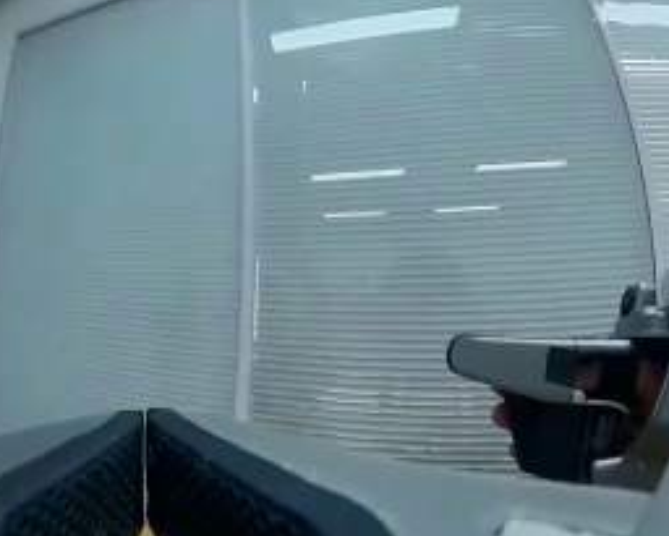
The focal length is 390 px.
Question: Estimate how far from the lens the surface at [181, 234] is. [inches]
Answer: 44.6 inches.

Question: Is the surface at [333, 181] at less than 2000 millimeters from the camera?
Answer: Yes.

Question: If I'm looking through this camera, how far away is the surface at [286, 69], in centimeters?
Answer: Maybe 116.2 centimeters.

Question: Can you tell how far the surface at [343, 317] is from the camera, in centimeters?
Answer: About 110.0 centimeters from the camera.

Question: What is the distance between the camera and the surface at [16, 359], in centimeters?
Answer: Depth: 111.6 centimeters.

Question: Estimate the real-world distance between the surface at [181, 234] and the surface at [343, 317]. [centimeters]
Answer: 52.8 centimeters or so.

